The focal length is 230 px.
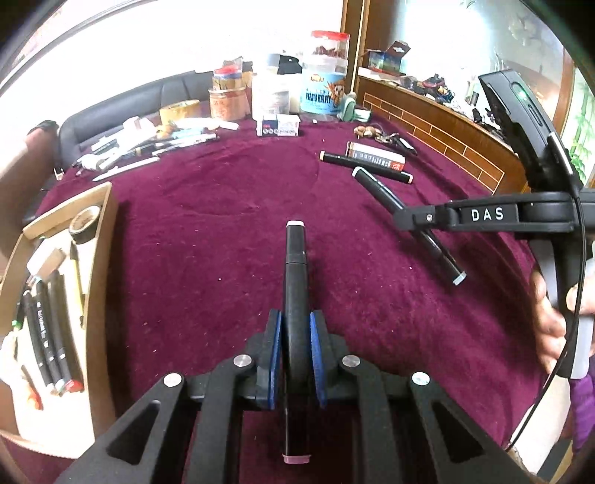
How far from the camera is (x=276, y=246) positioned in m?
0.209

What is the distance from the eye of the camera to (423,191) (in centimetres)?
30.0

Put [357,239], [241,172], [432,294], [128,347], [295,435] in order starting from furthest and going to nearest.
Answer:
[241,172], [357,239], [432,294], [128,347], [295,435]

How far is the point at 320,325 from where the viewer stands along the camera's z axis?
0.099m

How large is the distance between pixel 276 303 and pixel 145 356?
11.2 cm

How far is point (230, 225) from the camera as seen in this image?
224 millimetres

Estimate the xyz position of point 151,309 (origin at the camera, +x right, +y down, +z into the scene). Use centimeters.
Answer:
(-11.7, 4.3, 15.8)

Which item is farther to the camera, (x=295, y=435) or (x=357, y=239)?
(x=357, y=239)

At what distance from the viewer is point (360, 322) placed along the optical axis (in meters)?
0.165

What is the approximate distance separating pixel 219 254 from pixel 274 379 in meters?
0.149

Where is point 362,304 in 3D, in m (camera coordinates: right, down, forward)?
(0.055, 0.038, 0.175)

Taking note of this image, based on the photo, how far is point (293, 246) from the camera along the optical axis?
14.6 centimetres

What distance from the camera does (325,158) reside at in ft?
1.039

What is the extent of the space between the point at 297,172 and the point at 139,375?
29.2 cm

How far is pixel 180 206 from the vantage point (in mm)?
241

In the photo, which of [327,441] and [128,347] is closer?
[327,441]

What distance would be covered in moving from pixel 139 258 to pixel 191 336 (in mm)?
104

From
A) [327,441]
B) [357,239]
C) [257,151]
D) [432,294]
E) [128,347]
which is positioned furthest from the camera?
[257,151]

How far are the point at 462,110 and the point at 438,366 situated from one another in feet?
3.431

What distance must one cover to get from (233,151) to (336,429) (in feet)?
1.237

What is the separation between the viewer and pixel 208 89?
105.4 cm

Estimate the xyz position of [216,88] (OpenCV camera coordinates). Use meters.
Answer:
(-0.163, -0.358, 0.368)
